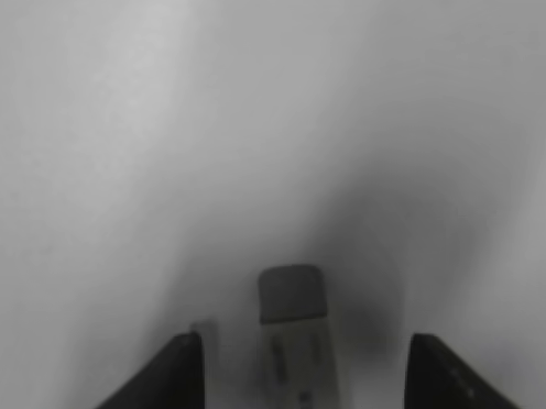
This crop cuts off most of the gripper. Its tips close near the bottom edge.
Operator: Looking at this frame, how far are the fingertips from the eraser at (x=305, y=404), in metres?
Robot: Around 0.010 metres, I'd say.
